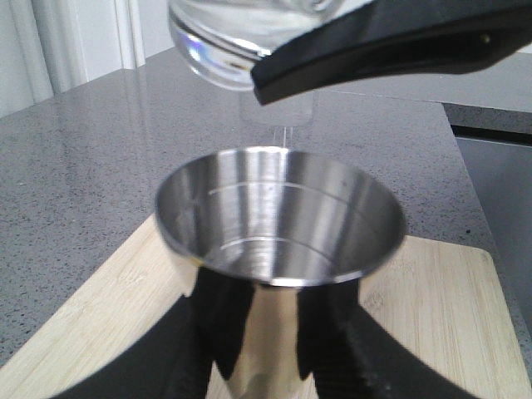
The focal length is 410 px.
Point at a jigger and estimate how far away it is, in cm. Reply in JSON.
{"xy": [278, 229], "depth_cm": 10.0}
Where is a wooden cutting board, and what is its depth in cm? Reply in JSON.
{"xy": [436, 298], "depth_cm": 28.1}
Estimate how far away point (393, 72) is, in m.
0.12
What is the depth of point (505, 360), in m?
0.24
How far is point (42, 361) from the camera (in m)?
0.23
